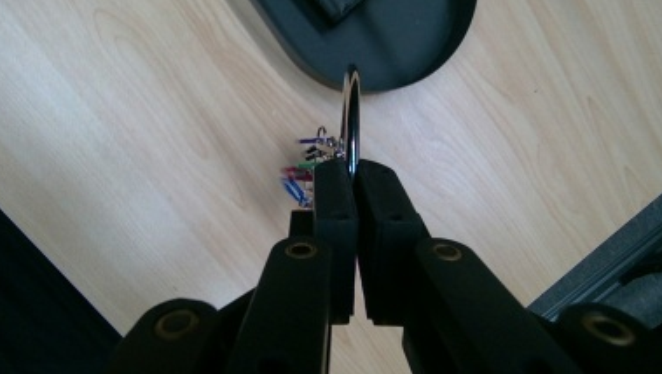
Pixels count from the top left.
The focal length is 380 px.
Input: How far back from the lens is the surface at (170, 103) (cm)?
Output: 27.2
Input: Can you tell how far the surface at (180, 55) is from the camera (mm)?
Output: 269
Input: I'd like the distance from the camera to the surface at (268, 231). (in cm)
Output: 29.8
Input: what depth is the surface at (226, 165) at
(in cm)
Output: 28.5
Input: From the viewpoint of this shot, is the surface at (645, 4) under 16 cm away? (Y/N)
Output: N
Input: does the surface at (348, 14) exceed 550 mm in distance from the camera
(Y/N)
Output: N
